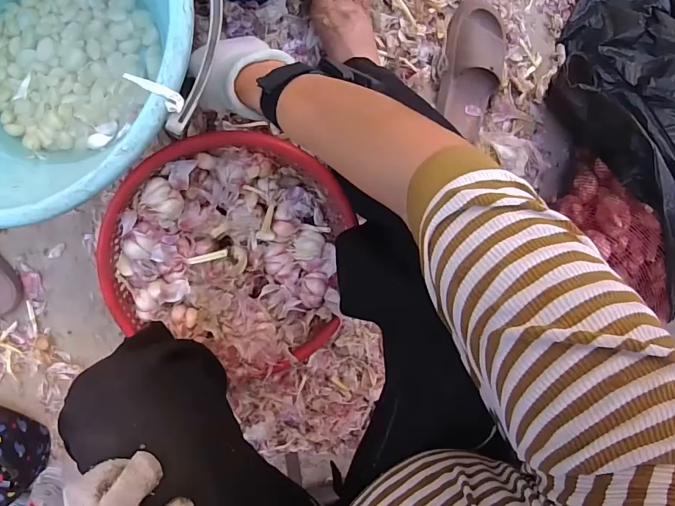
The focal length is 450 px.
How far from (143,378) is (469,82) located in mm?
600

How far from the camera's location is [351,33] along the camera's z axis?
0.54 m

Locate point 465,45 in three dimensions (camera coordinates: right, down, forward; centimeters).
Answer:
(21.0, -29.9, 60.9)

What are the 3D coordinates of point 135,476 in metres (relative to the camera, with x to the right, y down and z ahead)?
(-0.121, 0.146, 0.244)

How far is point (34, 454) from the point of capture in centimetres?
56.3

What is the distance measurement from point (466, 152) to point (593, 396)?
14.8 cm

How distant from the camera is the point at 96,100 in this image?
0.48 meters

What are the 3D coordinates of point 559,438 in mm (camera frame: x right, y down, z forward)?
(92, 66, 151)

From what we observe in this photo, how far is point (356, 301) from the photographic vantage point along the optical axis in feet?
1.45

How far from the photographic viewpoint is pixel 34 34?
16.67 inches

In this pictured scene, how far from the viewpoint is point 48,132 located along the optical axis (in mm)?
473

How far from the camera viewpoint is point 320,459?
795 mm

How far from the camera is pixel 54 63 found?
450 mm

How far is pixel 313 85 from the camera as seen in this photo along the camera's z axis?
32.1 cm
